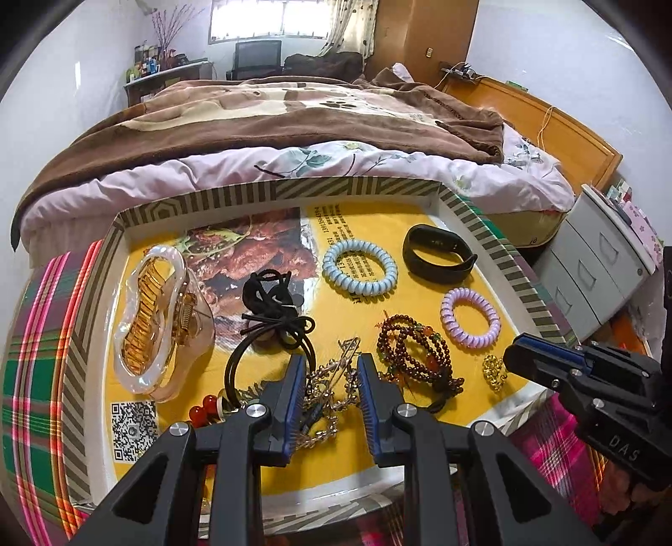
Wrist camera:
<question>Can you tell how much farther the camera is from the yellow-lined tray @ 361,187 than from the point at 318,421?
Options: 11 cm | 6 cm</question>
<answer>11 cm</answer>
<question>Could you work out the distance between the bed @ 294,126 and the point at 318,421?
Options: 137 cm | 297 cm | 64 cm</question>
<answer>64 cm</answer>
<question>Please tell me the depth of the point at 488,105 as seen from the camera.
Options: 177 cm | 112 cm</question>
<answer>112 cm</answer>
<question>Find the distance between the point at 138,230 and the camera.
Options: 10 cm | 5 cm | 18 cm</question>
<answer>18 cm</answer>
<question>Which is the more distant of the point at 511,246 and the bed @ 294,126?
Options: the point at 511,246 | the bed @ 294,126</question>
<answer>the bed @ 294,126</answer>
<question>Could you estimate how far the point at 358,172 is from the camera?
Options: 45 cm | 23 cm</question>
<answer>45 cm</answer>
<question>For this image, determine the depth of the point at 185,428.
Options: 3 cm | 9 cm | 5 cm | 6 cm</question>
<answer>6 cm</answer>
